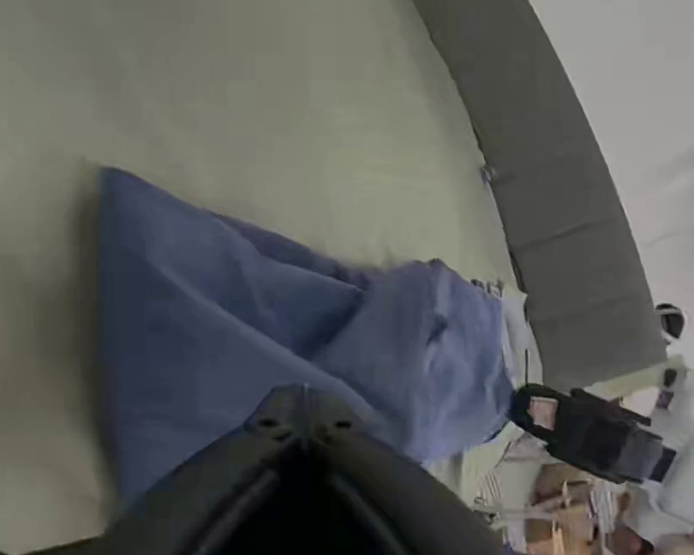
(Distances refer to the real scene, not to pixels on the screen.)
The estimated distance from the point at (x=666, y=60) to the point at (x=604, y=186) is one hundred eighty centimetres.
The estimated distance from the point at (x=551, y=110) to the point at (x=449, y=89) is twenty-five centimetres.
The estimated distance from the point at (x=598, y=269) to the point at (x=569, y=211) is fourteen centimetres.
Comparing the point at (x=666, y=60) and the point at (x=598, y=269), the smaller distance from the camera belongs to the point at (x=598, y=269).
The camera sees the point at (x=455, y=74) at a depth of one hundred ten centimetres.
